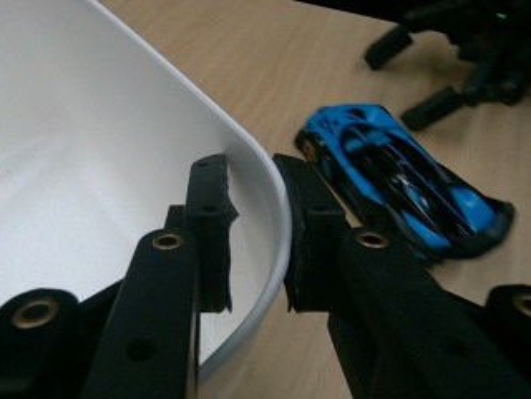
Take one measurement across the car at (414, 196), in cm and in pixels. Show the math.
Physical size ≈ 14.0 cm
Edge pixels: (310, 118), (485, 250)
Apparent size = √((485 − 310)² + (250 − 118)²) = 219 px
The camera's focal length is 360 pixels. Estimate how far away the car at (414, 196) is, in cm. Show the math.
Depth = focal length × physical size / apparent size = 360 × 14.0 / 219 = 23.0 cm
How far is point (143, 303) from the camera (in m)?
0.06
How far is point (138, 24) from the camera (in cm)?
37.6
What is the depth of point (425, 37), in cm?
35.8
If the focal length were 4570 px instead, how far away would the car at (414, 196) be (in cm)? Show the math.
Depth = focal length × physical size / apparent size = 4570 × 14.0 / 219 = 292.1 cm
